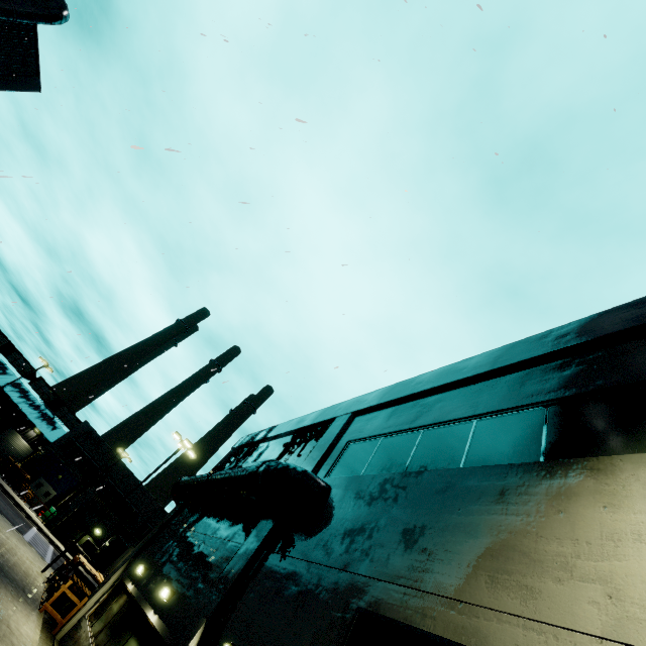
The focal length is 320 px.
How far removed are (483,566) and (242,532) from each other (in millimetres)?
8023

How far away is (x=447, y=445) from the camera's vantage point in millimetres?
7215

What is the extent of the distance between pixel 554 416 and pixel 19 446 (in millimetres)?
67341

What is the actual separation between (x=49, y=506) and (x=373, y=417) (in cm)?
5330

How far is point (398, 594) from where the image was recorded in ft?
16.0

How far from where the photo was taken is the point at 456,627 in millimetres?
3988

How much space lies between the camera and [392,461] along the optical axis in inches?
320

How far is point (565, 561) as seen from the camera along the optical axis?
3.81 metres

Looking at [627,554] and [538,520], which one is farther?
[538,520]

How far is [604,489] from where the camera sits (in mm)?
4191

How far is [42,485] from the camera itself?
42.8m

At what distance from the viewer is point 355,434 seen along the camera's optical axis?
1055cm

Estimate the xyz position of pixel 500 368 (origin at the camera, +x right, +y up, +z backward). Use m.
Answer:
(4.26, -1.10, -7.76)

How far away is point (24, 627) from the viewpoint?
1070 centimetres

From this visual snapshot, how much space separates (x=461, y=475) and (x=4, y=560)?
66.2 feet

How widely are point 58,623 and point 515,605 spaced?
2008 centimetres

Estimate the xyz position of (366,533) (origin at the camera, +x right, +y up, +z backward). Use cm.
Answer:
(87, -417, -639)

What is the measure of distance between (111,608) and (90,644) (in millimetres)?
1872

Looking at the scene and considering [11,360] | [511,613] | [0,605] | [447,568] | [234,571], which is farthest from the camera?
[11,360]

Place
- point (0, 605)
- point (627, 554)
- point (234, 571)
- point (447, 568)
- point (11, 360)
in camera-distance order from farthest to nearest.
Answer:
point (11, 360)
point (0, 605)
point (234, 571)
point (447, 568)
point (627, 554)

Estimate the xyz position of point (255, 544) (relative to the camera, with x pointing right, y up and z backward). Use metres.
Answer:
(-1.76, -5.79, -8.45)

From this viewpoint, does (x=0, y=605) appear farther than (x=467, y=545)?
Yes

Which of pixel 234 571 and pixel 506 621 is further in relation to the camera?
pixel 234 571
